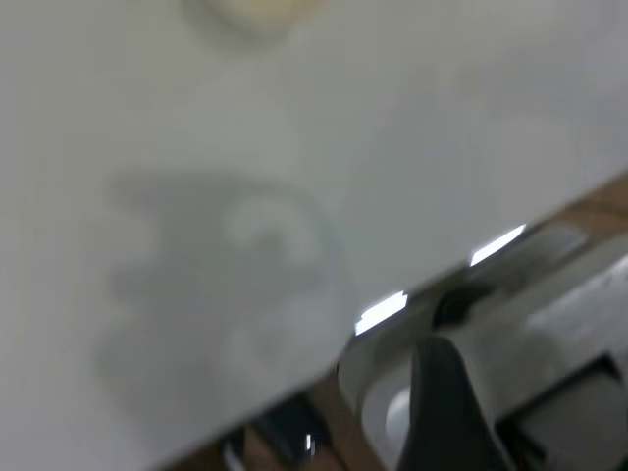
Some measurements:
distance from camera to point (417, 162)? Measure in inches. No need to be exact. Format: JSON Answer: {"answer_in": 20}
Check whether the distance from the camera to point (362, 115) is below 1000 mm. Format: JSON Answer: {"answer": true}
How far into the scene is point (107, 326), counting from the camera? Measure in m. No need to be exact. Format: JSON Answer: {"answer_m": 0.48}
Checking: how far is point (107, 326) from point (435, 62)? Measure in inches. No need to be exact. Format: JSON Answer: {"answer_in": 13}
